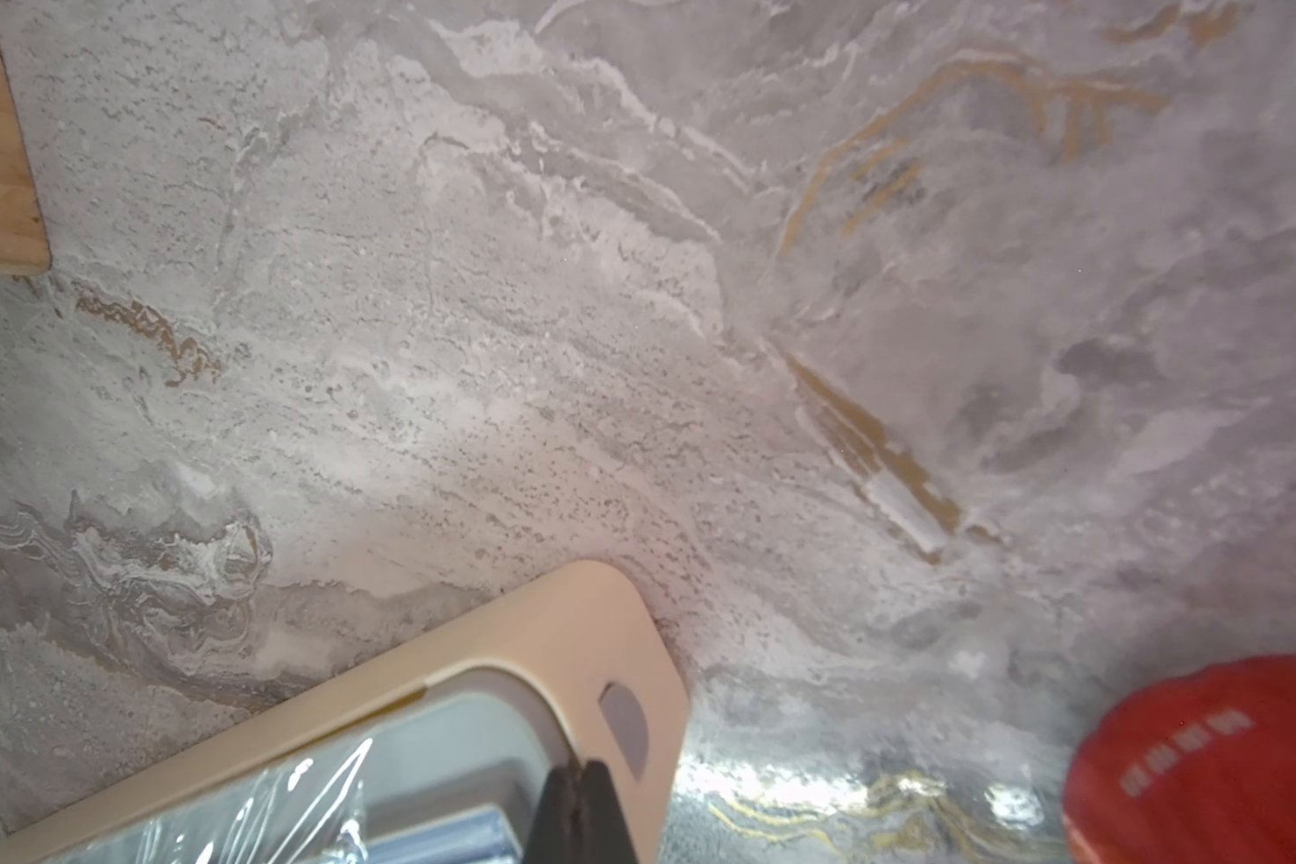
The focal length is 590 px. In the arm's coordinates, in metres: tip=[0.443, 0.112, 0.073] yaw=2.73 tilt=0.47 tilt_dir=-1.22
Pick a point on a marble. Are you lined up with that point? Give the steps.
Marble: pixel (859, 288)
Where the gripper would land: (615, 718)
Offset right in the image ≈ 0.042 m
Offset up in the image ≈ 0.081 m
Image right, in the arm's axes = (cos(yaw), sin(yaw)) = (cos(2.73), sin(2.73)) = (-0.916, 0.400)
Image up, in the arm's axes = (-sin(yaw), cos(yaw)) = (-0.400, -0.916)
Move = offset right · image right + offset up · image up = 0.042 · (-0.916, 0.400) + 0.081 · (-0.400, -0.916) = (-0.071, -0.057) m
Target = tip + move = (0.443, 0.112) + (-0.071, -0.057) = (0.372, 0.055) m
Length of the move = √((-0.071)² + (-0.057)²) = 0.091 m
Lined up (within 0.02 m)? 0.091 ≥ 0.02, so no
